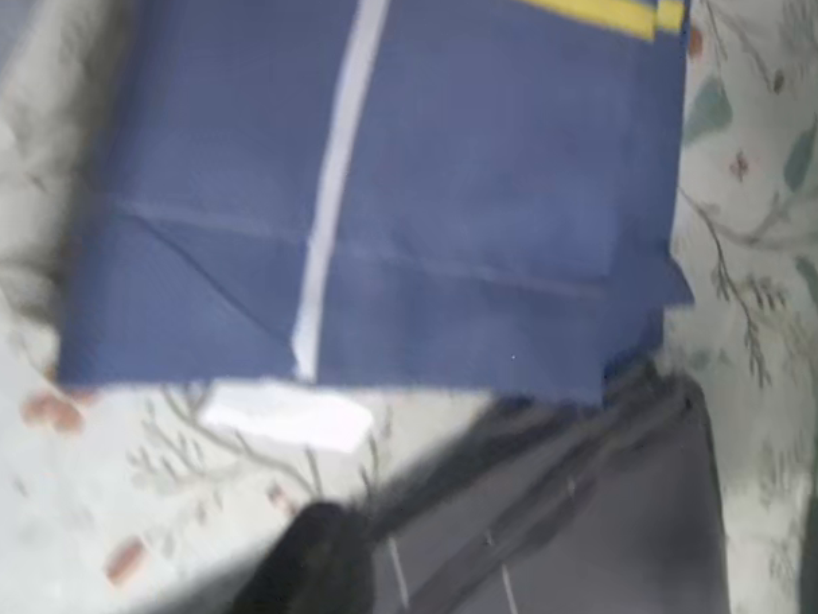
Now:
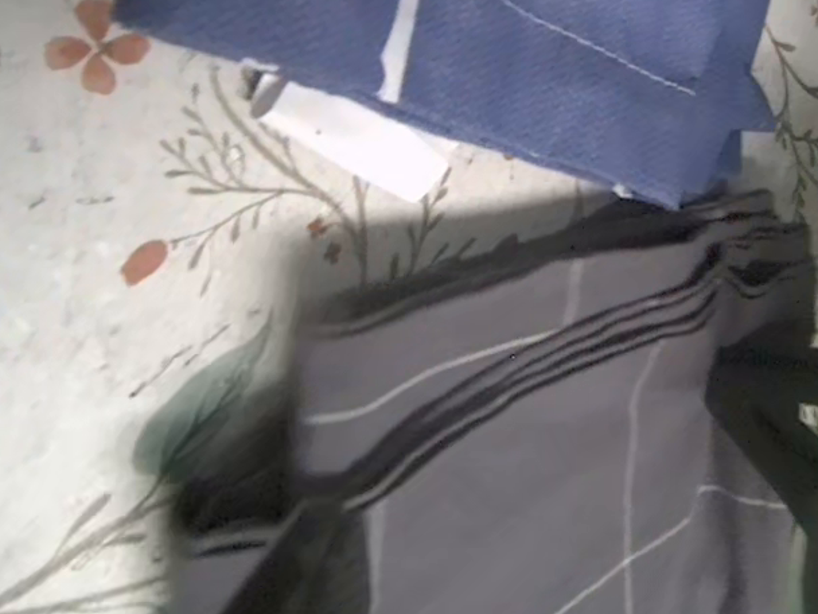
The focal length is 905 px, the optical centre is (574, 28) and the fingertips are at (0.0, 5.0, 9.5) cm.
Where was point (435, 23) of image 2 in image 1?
[341, 300]
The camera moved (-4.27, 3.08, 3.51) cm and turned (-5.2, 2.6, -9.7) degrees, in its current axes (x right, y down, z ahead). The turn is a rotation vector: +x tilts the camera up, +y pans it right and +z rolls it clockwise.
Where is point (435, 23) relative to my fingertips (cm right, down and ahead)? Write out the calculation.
In image 1: (341, 300)
Lens distortion: small
With the camera's turn undone = (341, 300) rotated by (5.2, -2.6, 9.7) degrees = (267, 170)
Disparity in x = 267 - 435 = -168 px
Pixels from centre = 267 - 574 = -307 px
Depth = (focal length · move right - pixels from centre · move ahead) / disparity = (905 · (-4.27) - (-307) · 3.51) / (-168) = (-3864.35 - (-1077.57)) / (-168) = -2786.78 / (-168) = 16.6 cm
Right of the camera = (x - centre x) · depth / focal length = (435 - 574) · 16.6 / 905 = -2.5 cm
Down from the camera = (y - centre y) · depth / focal length = (23 - 28) · 16.6 / 905 = -0.1 cm
Offset = (right, down, depth) - fingertips = (-2.5, -0.1, 16.6) - (0.0, 5.0, 9.5) = (-2.5, -5.1, 7.1) cm
Between the fingers? no
